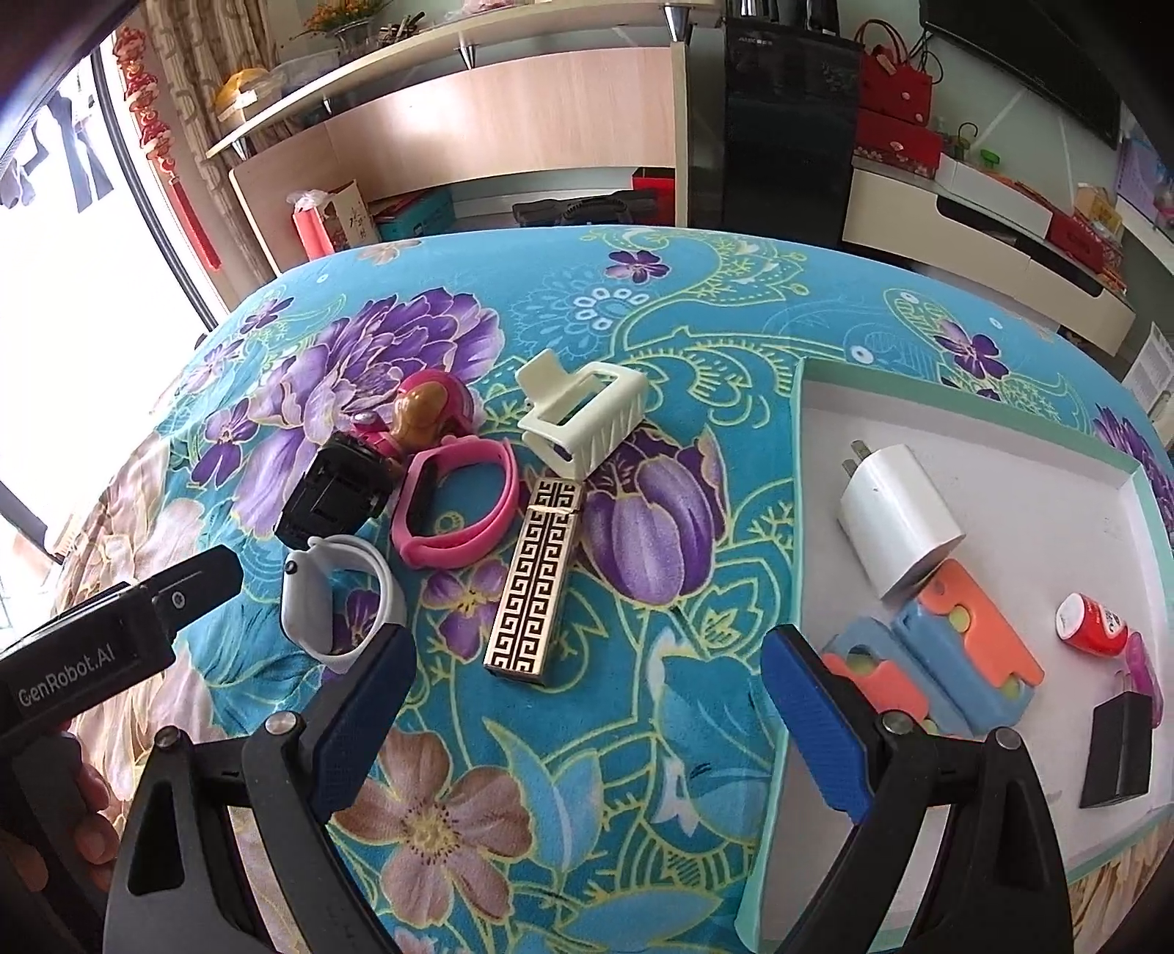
(1) I need the width of the gold patterned bar.
Solution: about 0.021 m
